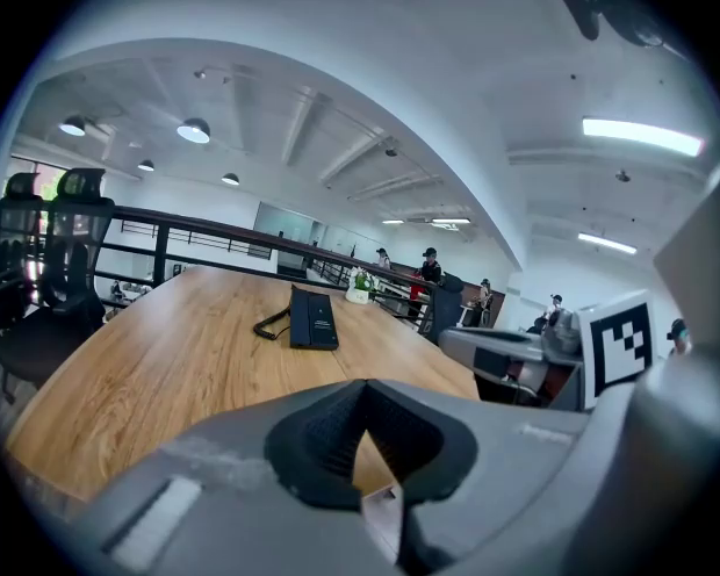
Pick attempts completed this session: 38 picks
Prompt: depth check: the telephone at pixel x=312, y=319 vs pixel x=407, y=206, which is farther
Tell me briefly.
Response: Comparing pixel x=407, y=206 and the telephone at pixel x=312, y=319, the more distant object is pixel x=407, y=206.

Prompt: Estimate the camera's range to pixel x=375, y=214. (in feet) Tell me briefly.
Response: The distance between the lens and pixel x=375, y=214 is 21.1 ft.

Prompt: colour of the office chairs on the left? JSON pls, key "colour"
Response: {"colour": "black"}

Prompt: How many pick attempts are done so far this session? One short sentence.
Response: 38 picks have been completed this session.

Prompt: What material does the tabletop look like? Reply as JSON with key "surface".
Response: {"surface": "wood"}

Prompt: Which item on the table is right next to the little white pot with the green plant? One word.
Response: Telephone

